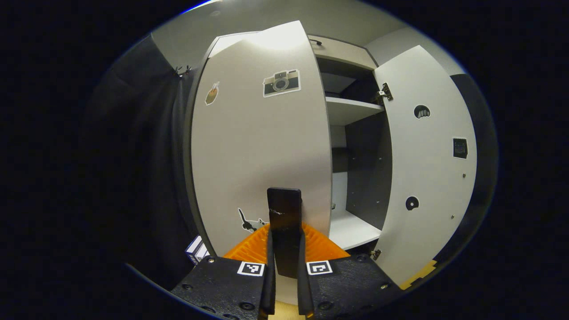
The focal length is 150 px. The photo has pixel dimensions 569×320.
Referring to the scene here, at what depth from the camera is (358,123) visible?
1.575ft

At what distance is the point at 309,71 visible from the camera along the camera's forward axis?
5.63 inches

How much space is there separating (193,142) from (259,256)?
9.46 inches

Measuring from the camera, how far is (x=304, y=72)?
0.475 ft

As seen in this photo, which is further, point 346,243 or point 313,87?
point 346,243

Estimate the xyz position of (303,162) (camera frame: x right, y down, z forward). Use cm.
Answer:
(2.0, 0.1, 15.1)

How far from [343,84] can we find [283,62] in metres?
0.452

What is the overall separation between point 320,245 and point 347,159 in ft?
1.870

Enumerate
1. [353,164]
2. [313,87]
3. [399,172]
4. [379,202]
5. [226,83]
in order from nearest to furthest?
[313,87] < [226,83] < [399,172] < [379,202] < [353,164]

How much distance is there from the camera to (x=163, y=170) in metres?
0.543

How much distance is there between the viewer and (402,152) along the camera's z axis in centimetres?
27.0

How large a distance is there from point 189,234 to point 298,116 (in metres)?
0.946

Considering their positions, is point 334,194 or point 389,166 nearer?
point 389,166

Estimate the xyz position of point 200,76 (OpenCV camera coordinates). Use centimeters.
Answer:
(-19.0, -22.0, 22.1)

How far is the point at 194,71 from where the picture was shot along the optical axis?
0.633m

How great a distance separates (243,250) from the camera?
0.263 feet

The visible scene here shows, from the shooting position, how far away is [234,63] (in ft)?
0.579

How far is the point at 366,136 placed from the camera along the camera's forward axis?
439 millimetres

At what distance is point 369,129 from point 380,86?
17.8 centimetres

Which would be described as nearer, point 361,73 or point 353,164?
point 361,73

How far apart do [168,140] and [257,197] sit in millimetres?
767

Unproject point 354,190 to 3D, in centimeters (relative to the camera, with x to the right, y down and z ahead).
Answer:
(29.2, 13.4, 53.5)

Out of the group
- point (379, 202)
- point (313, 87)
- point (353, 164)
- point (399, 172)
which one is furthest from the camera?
point (353, 164)
